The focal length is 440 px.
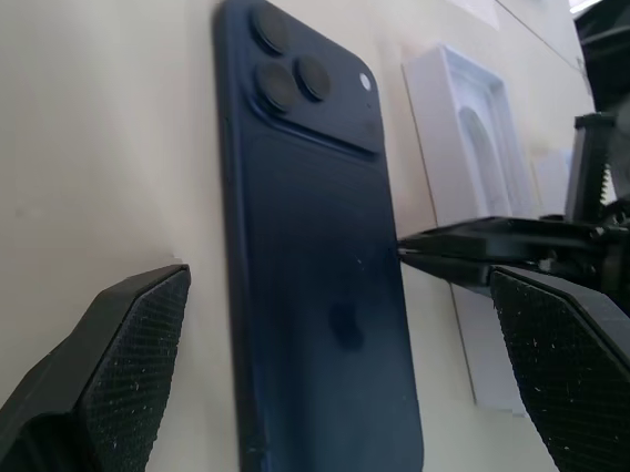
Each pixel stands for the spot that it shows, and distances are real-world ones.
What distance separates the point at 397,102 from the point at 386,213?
75 mm

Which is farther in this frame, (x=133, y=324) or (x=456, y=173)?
(x=456, y=173)

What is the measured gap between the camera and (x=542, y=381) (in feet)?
0.261

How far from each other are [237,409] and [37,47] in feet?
0.314

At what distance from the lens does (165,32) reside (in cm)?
11.9

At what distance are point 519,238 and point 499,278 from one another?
74mm

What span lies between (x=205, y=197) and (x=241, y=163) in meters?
0.013

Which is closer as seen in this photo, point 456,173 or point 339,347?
point 339,347

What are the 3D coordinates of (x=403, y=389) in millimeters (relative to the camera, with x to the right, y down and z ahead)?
(31, 54, 153)

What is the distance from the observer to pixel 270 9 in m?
0.136

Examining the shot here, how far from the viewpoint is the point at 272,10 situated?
0.137 m

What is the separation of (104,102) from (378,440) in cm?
12.4

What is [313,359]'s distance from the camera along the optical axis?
12.1 cm

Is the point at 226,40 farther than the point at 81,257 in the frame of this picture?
Yes

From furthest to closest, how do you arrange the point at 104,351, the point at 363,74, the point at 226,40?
the point at 363,74
the point at 226,40
the point at 104,351

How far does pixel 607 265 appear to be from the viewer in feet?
0.533

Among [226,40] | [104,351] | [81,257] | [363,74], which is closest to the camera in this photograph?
[104,351]

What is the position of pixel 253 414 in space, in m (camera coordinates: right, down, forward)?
(-0.015, 0.043, 0.104)

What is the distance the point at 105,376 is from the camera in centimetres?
6.0

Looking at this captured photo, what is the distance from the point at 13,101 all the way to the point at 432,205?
17.9 centimetres

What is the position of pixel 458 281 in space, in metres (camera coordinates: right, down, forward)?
(0.055, 0.018, 0.168)

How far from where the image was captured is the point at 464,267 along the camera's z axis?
0.165 m

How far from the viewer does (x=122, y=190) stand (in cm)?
10.0
